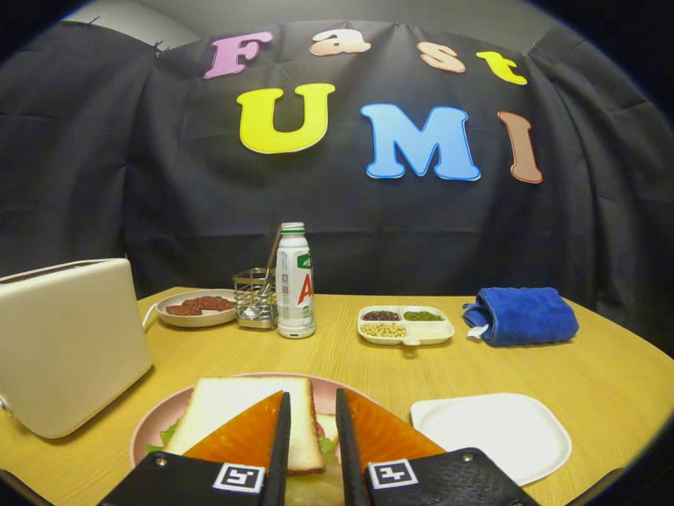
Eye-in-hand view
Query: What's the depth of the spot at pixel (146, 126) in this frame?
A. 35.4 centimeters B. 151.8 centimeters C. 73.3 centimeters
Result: C
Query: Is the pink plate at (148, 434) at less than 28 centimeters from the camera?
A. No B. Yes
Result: B
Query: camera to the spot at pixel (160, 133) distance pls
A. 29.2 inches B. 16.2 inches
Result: A
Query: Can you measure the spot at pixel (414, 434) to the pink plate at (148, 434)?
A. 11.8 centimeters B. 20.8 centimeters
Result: B
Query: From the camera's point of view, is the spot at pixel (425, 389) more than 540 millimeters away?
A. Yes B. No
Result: B
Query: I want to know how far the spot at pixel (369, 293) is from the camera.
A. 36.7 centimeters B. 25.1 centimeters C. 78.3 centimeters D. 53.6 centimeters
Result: C
